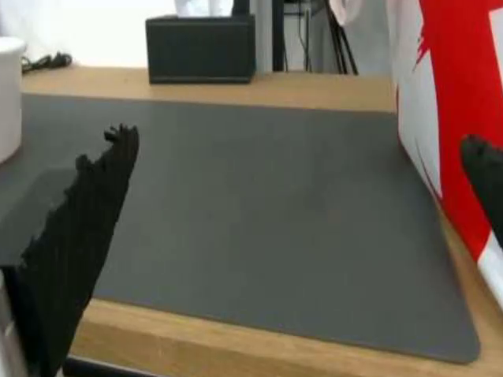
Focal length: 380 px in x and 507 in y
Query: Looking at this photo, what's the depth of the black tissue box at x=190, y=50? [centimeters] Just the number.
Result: 73.7
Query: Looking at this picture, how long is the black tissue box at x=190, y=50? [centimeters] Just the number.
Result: 20.9
